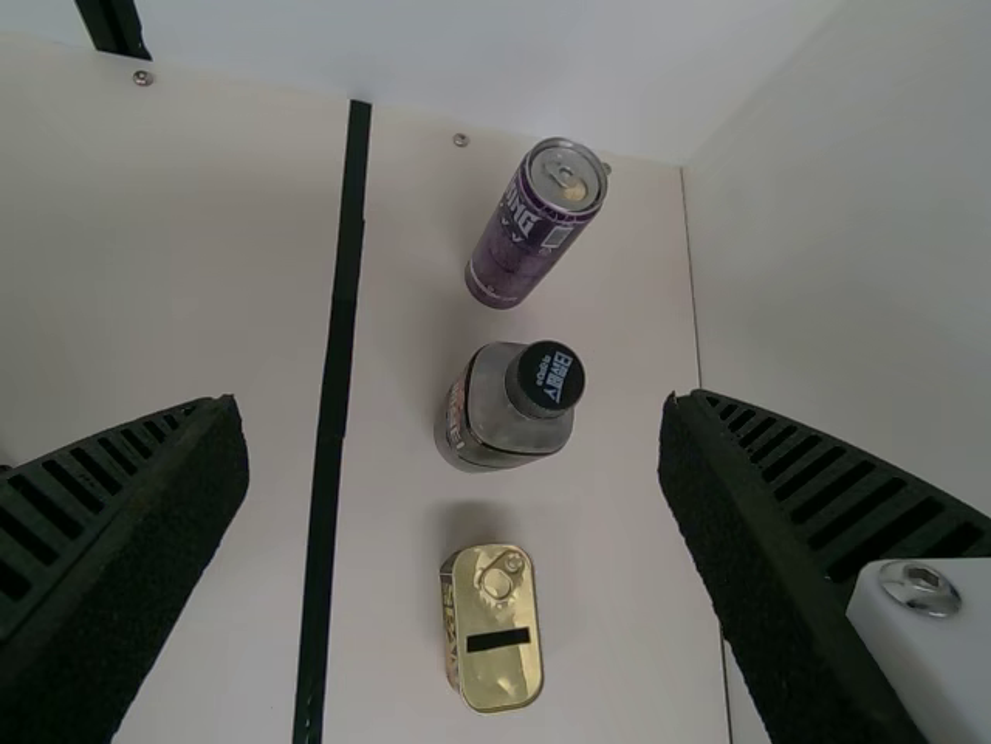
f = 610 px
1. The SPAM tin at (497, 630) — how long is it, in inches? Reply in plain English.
Measured end to end, the SPAM tin at (497, 630) is approximately 3.9 inches.
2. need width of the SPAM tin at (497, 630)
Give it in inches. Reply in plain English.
Side to side, the width of the SPAM tin at (497, 630) is about 2.4 inches.
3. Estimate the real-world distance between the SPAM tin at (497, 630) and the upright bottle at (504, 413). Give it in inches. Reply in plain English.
The segment joining the SPAM tin at (497, 630) and the upright bottle at (504, 413) has a length of 5.9 inches.
